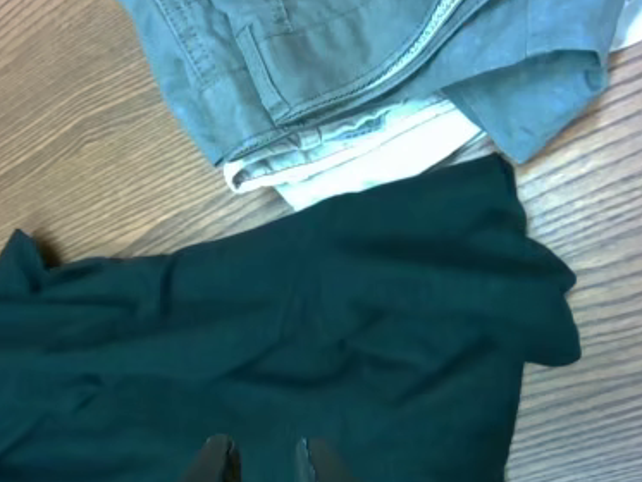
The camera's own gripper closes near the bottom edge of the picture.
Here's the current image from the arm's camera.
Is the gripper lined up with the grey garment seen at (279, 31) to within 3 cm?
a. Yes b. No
b
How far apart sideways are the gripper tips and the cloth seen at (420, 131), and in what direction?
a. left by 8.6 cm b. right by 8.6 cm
b
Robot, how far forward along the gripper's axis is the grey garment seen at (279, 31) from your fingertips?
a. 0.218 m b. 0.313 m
a
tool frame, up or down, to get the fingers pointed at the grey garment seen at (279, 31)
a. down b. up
b
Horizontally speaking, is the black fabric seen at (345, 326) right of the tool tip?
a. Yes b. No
a
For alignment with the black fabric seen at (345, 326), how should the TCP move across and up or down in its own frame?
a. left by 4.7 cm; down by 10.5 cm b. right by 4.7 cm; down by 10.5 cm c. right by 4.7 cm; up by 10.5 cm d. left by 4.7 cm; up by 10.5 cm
b
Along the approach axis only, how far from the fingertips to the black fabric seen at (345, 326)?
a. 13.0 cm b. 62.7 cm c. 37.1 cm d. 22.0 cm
d
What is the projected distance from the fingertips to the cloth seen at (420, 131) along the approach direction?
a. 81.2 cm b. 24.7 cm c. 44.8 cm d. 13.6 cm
b
